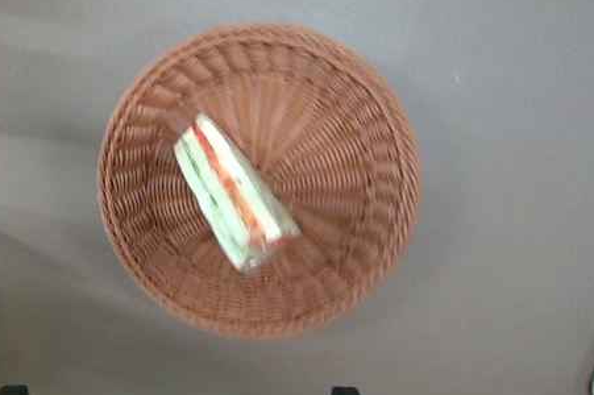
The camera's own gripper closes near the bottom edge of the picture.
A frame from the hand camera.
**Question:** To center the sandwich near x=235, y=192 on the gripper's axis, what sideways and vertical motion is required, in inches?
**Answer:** right by 1.0 inches, up by 1.5 inches

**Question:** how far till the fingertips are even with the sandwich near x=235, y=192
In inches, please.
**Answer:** 10.7 inches

